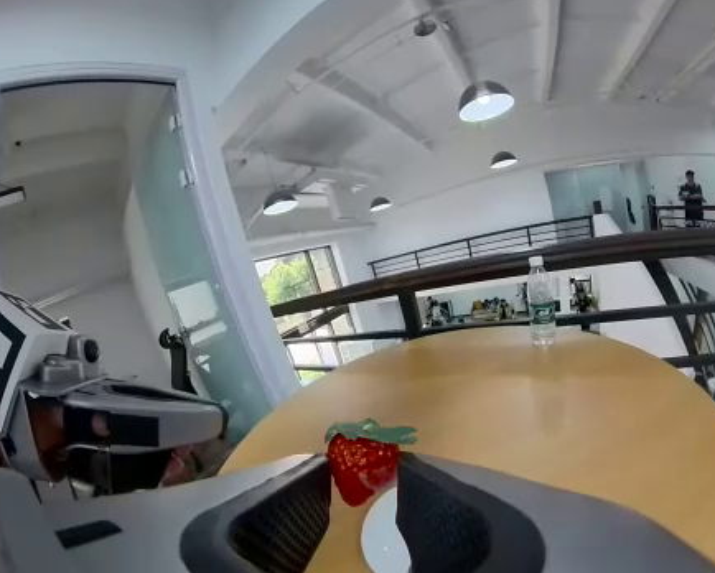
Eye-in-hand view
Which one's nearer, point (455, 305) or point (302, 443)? point (302, 443)
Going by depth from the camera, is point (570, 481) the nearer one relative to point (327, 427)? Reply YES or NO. YES
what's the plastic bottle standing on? a round wooden table
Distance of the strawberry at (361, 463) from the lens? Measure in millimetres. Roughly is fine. about 90 mm
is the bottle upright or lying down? upright
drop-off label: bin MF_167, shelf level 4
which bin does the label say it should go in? bin MF_167
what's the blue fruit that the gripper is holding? the fruit in the gripper is actually red, and it looks like a strawberry.
